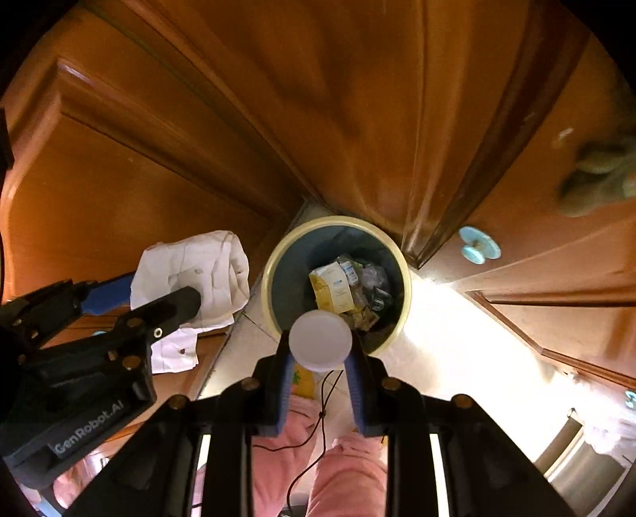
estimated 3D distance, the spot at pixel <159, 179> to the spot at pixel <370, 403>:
0.331 meters.
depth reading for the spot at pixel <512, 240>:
0.119 meters.
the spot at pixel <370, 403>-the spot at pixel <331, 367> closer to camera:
The spot at pixel <370, 403>.
